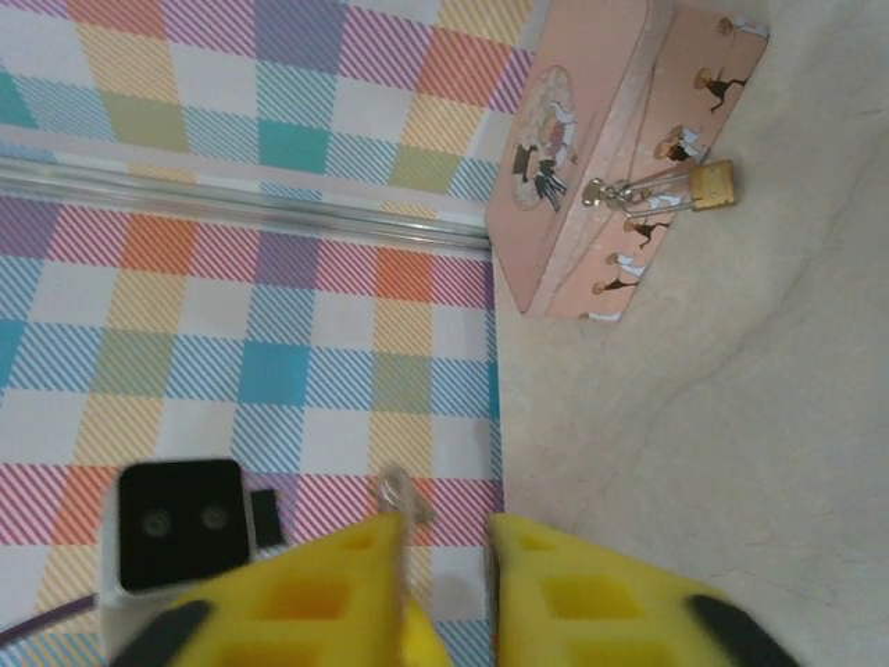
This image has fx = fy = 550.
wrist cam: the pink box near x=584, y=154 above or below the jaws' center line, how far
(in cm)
Up 1.8 centimeters.
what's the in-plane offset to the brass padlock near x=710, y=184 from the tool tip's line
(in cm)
Right 17.4 centimeters; up 0.5 centimeters.
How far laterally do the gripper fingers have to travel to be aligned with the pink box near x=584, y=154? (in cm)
Right 9.9 centimeters.
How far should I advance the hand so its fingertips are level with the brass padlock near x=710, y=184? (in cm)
29.2 centimeters.
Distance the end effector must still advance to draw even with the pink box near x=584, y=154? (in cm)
33.0 centimeters.
